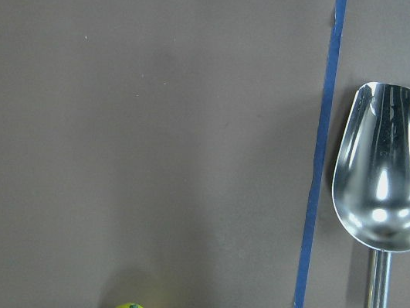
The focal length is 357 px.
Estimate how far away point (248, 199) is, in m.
0.352
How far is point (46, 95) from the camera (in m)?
0.356
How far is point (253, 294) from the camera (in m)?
0.358
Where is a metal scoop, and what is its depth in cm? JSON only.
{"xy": [388, 176], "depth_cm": 33.0}
